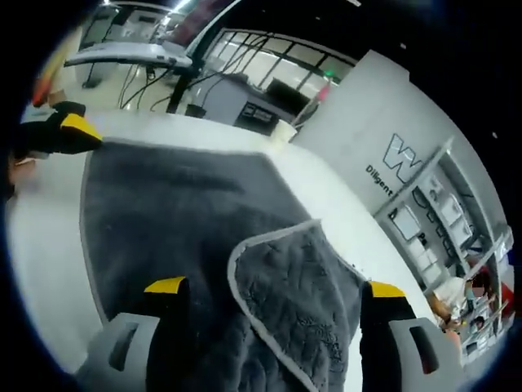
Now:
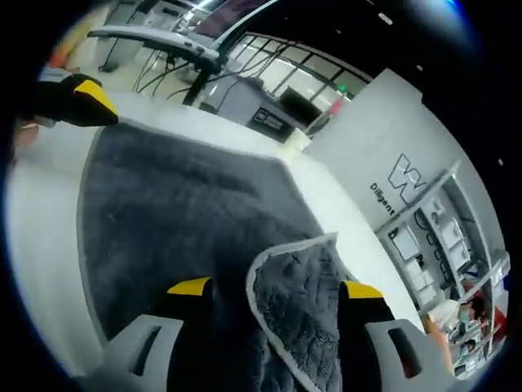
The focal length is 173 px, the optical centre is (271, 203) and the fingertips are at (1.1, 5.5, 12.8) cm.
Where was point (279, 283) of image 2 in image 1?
[260, 271]
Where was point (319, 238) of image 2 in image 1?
[298, 225]
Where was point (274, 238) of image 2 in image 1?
[258, 230]
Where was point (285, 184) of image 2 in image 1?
[270, 177]
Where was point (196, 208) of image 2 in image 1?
[183, 210]
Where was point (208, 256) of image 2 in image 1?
[195, 251]
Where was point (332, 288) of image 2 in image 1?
[316, 274]
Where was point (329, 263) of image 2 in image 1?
[312, 249]
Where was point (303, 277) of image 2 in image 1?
[285, 264]
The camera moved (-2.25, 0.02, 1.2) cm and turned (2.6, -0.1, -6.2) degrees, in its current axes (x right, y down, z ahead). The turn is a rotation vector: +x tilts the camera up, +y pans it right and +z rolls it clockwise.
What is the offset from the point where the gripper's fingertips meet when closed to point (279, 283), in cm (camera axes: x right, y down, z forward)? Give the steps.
In image 1: (260, 271)
Lens distortion: small
Corrected for the turn = (260, 271) rotated by (-2.6, 0.1, 6.2) degrees = (252, 279)
Disparity in x = 252 - 279 = -27 px
Pixels from centre = 252 - 271 = -19 px
Depth = (focal length · move right - pixels from centre · move ahead) / disparity = (173 · (-2.25) - (-19) · 1.2) / (-27) = (-389.25 - (-22.8)) / (-27) = -366.45 / (-27) = 13.6 cm
Right of the camera ≈ 0.7 cm
Down from the camera ≈ 6.8 cm
From the fingertips = (right, down, depth) - fingertips = (0.7, 6.8, 13.6) - (1.1, 5.5, 12.8) = (-0.4, 1.3, 0.8) cm
Between the fingers? maybe
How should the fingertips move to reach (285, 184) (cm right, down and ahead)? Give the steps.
In image 1: (270, 177)
Lens distortion: small
Corrected for the turn = (270, 177) rotated by (-2.6, 0.1, 6.2) degrees = (273, 185)
Disparity in x = 273 - 285 = -12 px
Pixels from centre = 273 - 271 = 2 px
Depth = (focal length · move right - pixels from centre · move ahead) / disparity = (173 · (-2.25) - 2 · 1.2) / (-12) = (-389.25 - 2.4) / (-12) = -391.65 / (-12) = 32.6 cm
Right of the camera = (x - centre x) · depth / focal length = (285 - 271) · 32.6 / 173 = 2.6 cm
Down from the camera = (y - centre y) · depth / focal length = (184 - 203) · 32.6 / 173 = -3.6 cm
From the fingertips = (right, down, depth) - fingertips = (2.6, -3.6, 32.6) - (1.1, 5.5, 12.8) = (1.5, -9.1, 19.8) cm
Between the fingers? no
